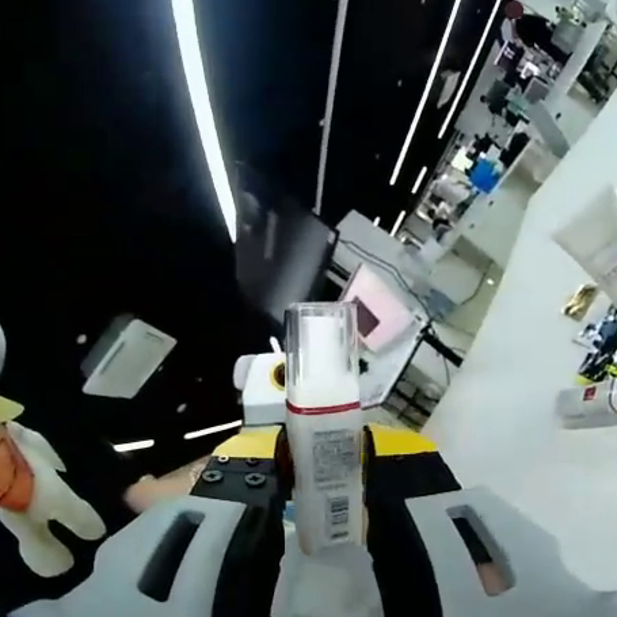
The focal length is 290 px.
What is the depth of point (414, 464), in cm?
7.7
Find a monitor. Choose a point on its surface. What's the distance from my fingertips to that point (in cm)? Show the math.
Where the fingertips would meet: at (347, 420), depth ~ 12.8 cm
Monitor: at (384, 315), depth ~ 84.8 cm
Forward = object depth - fingertip depth = 84.8 - 12.8 = 72.0 cm
Right of the fingertips ~ 16.9 cm
Down from the fingertips ~ -2.0 cm
Straight-line distance = sqrt(forward**2 + right**2 + down**2) = sqrt(72.0**2 + 16.9**2 + (-2.0)**2) = 74.0 cm
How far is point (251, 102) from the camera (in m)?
2.002
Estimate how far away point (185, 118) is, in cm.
164.1
